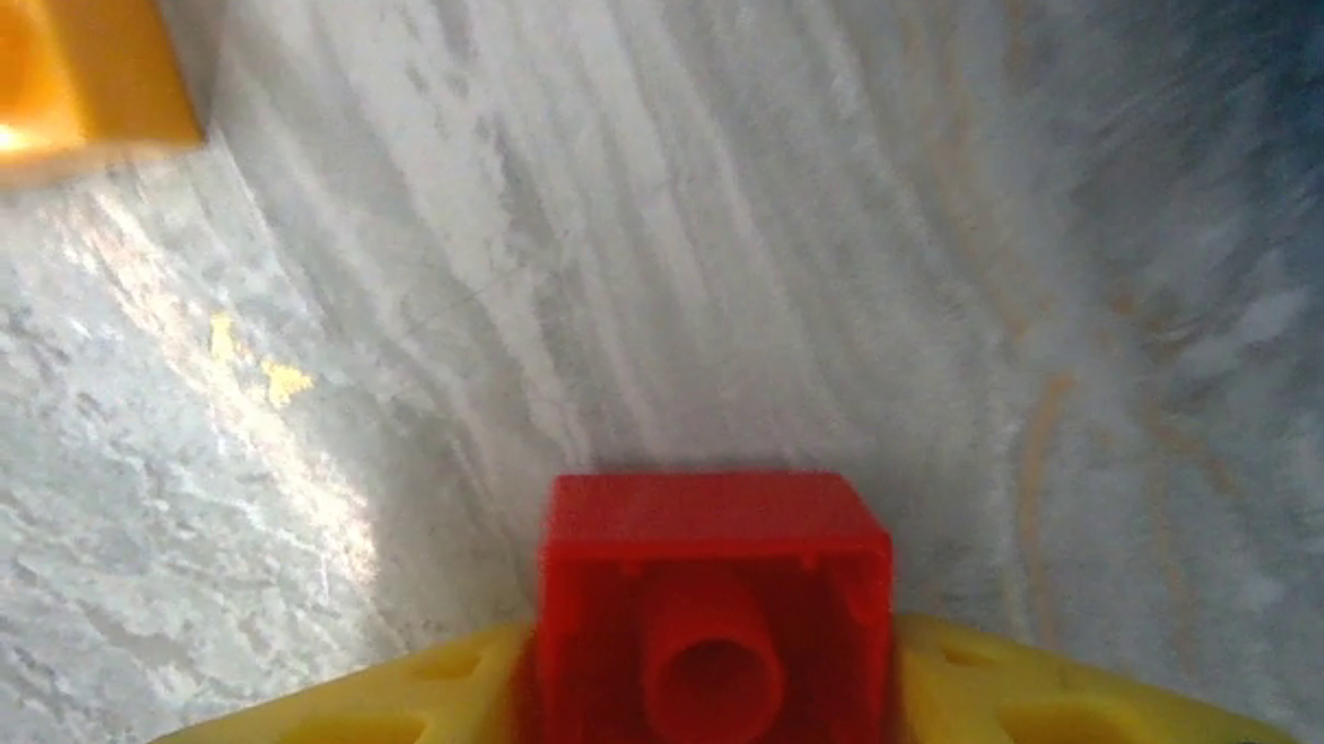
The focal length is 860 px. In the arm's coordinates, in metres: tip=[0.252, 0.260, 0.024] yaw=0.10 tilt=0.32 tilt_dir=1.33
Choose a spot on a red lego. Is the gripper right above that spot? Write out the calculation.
Red lego: pixel (716, 602)
Spot straight below the gripper: (712, 659)
Error right in the picture: about -0.001 m
Error up in the picture: about 0.013 m
Picture right, in the arm's axes = (cos(yaw), sin(yaw)) = (cos(0.10), sin(0.10)) = (0.995, 0.100)
Picture up, in the arm's axes = (-sin(yaw), cos(yaw)) = (-0.100, 0.995)
Move = error right * picture right + error up * picture up = -0.001 * (0.995, 0.100) + 0.013 * (-0.100, 0.995) = (-0.002, 0.013) m
New position = tip + move = (0.252, 0.260) + (-0.002, 0.013) = (0.250, 0.273) m
Distance to move = sqrt((-0.002)^2 + 0.013^2) = 0.013 m
Lined up (within 0.02 m)? 0.013 < 0.02, so yes
